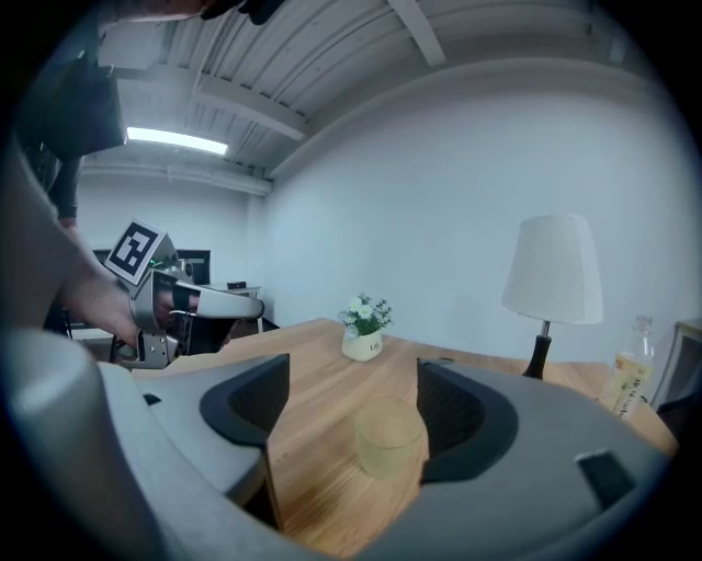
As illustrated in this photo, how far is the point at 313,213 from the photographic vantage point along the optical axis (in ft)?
4.651

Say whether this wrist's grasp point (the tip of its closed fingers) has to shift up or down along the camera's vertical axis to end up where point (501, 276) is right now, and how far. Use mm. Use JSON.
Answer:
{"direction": "up", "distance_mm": 51}

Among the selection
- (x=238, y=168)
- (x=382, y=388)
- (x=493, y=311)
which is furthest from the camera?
(x=238, y=168)

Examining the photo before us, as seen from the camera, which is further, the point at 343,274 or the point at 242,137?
the point at 242,137

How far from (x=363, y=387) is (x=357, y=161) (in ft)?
4.245

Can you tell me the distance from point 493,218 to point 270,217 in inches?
90.44

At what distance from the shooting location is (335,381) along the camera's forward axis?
28.9cm

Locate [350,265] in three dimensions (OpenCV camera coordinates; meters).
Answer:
(0.002, -0.075, 1.175)

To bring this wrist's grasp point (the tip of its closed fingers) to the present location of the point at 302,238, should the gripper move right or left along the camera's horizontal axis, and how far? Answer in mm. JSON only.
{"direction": "left", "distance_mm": 455}

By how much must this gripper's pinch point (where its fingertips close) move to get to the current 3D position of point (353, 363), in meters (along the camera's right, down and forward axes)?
(0.015, 0.149, 0.253)

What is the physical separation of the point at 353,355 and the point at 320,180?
56.67 inches

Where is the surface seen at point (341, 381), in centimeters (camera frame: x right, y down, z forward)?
(-1.6, 20.5, 29.1)

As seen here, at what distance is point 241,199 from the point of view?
225.1 centimetres

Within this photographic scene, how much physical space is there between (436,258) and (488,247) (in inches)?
10.17

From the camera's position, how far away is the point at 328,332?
55.6 centimetres

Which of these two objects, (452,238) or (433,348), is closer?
(433,348)

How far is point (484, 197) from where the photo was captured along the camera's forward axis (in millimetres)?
595

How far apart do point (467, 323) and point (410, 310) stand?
1.024 feet

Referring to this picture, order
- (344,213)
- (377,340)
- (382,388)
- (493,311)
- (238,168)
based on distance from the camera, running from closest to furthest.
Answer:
(382,388)
(377,340)
(493,311)
(344,213)
(238,168)

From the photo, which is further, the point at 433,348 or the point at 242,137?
the point at 242,137

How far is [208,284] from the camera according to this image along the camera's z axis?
2039mm

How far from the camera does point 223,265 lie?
2.153 m

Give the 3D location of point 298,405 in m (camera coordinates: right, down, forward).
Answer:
(-0.081, 0.206, 0.218)

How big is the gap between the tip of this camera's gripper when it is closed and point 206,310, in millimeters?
119

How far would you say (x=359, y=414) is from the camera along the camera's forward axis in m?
0.204

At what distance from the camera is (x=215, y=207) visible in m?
1.977

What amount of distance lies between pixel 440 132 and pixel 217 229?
9.247 ft
